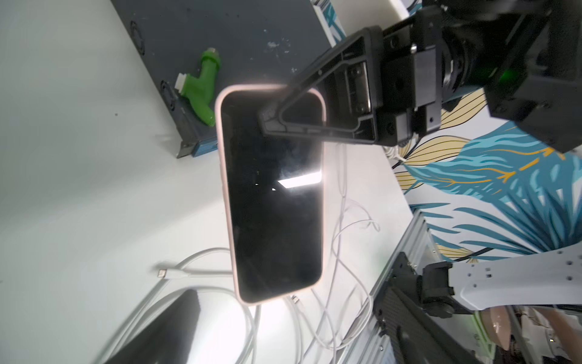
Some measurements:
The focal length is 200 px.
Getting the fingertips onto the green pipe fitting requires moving 11.8 centimetres left, 6.9 centimetres up and 21.7 centimetres forward.
